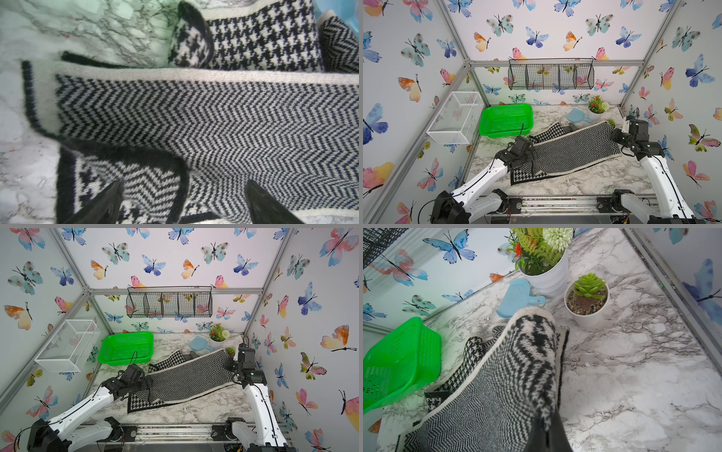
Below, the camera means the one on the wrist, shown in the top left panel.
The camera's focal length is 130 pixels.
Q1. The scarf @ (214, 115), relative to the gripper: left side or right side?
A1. right

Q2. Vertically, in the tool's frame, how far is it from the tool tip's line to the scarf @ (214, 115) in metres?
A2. 0.007 up

